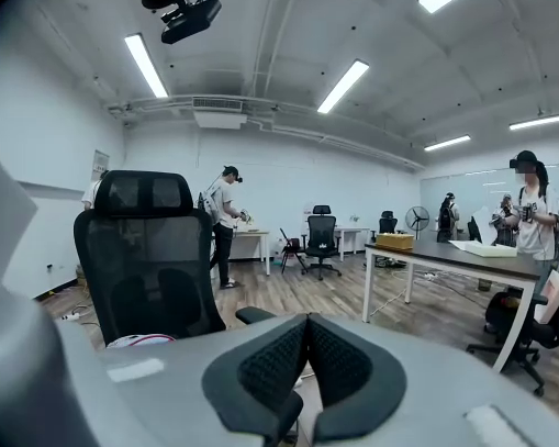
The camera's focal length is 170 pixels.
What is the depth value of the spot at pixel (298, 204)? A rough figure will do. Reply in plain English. Along the camera's viewing axis, the spot at pixel (298, 204) is 3.8 metres out.
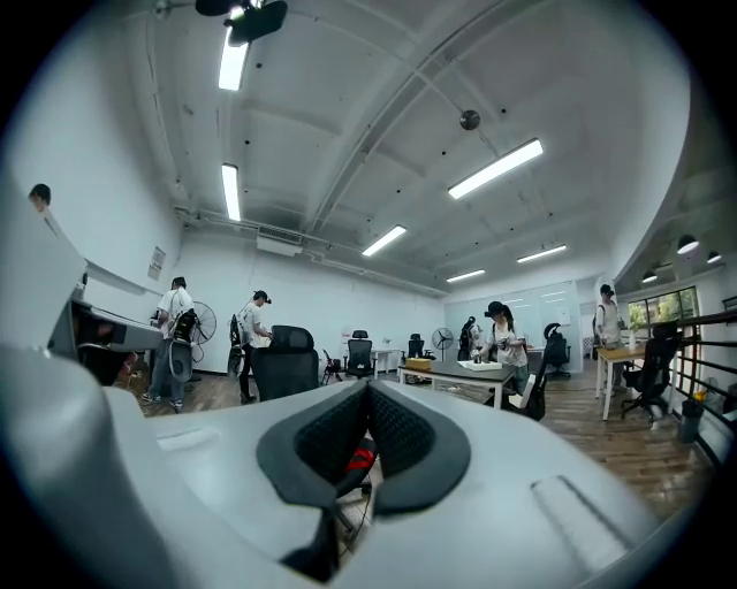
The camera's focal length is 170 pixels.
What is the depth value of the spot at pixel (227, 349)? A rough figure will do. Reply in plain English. Along the camera's viewing axis, the spot at pixel (227, 349) is 3.0 metres out.
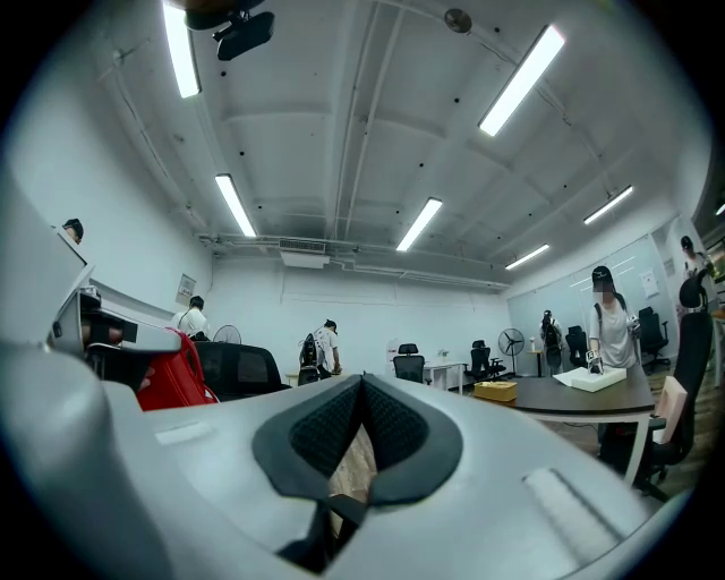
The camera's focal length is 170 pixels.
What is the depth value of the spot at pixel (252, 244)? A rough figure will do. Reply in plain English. Along the camera's viewing axis, the spot at pixel (252, 244) is 3.1 metres out.
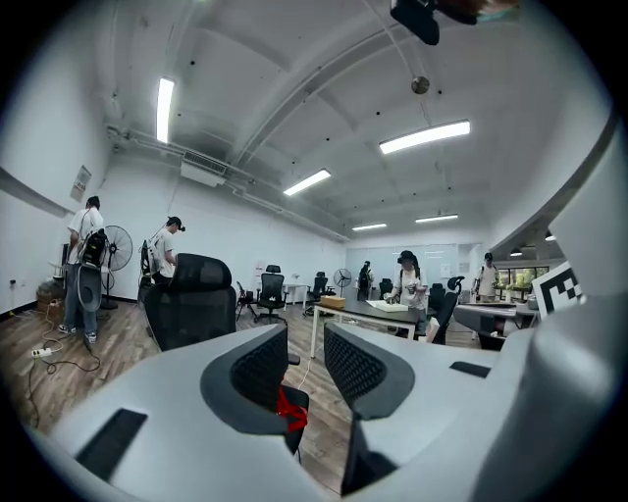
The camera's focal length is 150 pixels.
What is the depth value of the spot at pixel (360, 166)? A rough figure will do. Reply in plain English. Along the camera's viewing axis, the spot at pixel (360, 166) is 3.2 metres out.
